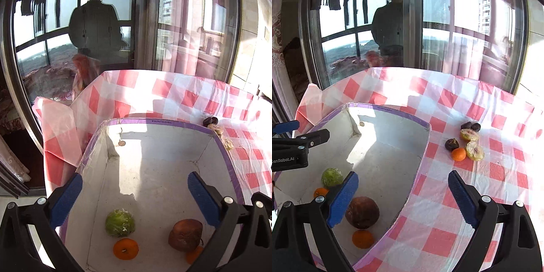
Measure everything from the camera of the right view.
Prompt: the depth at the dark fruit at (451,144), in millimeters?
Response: around 346mm

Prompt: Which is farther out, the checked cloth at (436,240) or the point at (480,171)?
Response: the point at (480,171)

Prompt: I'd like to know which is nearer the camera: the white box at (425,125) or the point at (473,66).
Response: the white box at (425,125)

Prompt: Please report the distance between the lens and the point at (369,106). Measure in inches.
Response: around 12.1in

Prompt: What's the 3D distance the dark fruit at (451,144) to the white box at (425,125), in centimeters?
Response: around 13.2cm

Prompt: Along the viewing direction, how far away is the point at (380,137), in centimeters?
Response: around 36.0cm

